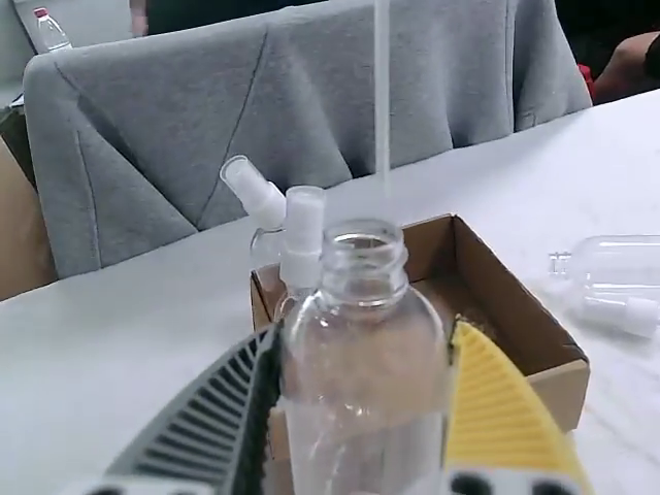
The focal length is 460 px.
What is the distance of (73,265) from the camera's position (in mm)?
452

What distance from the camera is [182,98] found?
0.41m

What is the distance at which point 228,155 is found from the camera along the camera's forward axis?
465 mm

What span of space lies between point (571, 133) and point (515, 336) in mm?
359

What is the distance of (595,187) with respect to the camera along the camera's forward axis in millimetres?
439

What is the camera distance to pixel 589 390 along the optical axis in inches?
10.42

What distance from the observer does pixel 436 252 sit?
1.149 ft

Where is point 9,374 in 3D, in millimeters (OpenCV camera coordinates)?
(-249, 97, 362)

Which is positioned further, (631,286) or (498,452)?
(631,286)

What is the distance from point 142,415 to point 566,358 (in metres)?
0.26

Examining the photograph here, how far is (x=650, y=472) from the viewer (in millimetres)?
221

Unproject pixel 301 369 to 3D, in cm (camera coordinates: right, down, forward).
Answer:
(-0.7, 3.0, 11.6)

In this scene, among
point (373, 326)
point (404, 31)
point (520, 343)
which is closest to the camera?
point (373, 326)

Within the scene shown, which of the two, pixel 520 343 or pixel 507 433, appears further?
pixel 520 343

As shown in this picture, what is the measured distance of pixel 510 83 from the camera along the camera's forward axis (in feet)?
1.73

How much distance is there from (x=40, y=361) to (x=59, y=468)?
0.12 metres

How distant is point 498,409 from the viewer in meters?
0.09

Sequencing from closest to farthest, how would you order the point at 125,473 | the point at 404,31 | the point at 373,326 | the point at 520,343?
the point at 125,473 → the point at 373,326 → the point at 520,343 → the point at 404,31

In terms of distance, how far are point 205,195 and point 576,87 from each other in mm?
449

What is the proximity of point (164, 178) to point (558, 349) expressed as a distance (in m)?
0.36

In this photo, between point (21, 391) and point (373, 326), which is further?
point (21, 391)

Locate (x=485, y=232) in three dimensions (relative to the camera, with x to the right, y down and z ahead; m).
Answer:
(0.135, -0.015, 0.408)

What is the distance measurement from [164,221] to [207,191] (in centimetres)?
5.3
